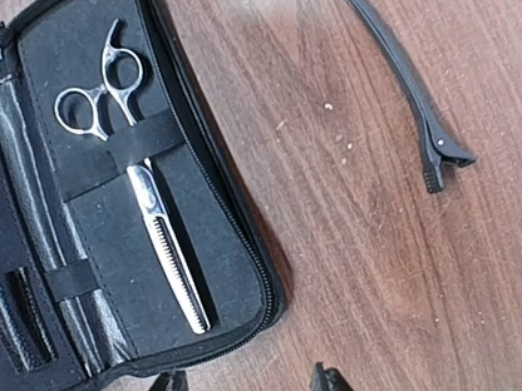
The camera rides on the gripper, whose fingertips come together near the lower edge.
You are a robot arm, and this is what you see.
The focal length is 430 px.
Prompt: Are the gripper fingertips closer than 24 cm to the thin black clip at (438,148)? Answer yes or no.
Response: Yes

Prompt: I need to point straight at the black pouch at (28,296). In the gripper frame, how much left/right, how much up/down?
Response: 118 mm left and 61 mm down

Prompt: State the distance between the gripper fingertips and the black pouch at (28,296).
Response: 163 mm

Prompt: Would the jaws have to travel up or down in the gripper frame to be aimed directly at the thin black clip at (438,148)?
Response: Up

